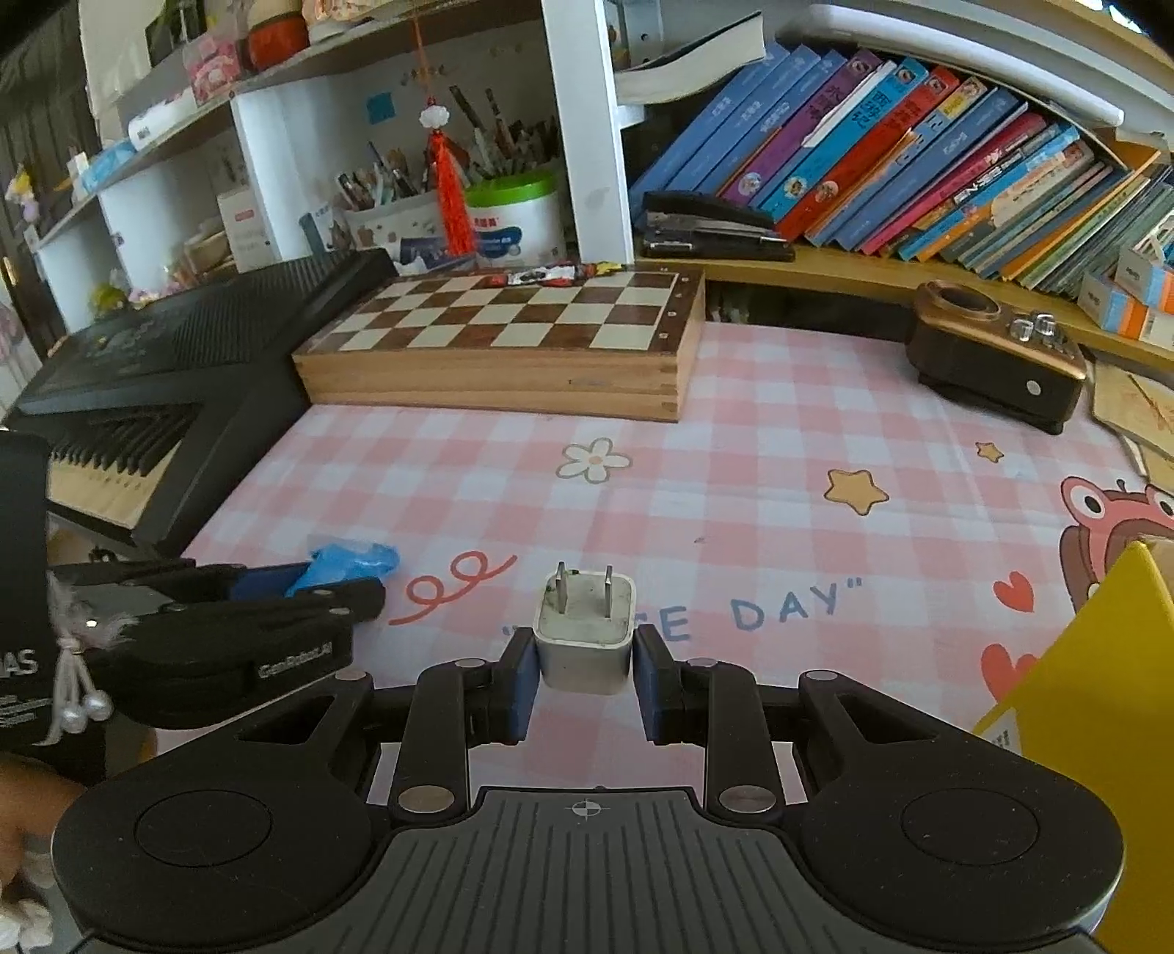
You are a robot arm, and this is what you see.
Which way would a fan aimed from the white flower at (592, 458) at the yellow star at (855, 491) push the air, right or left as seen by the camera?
Right
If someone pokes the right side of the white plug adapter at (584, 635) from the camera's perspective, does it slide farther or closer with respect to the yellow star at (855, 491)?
Farther
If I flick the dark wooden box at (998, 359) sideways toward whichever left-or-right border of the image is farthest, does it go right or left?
Left
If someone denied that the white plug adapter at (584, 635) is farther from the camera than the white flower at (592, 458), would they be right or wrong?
Right
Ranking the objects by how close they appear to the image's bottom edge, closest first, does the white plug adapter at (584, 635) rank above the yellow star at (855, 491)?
Yes
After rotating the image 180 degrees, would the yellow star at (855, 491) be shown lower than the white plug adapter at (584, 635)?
Yes
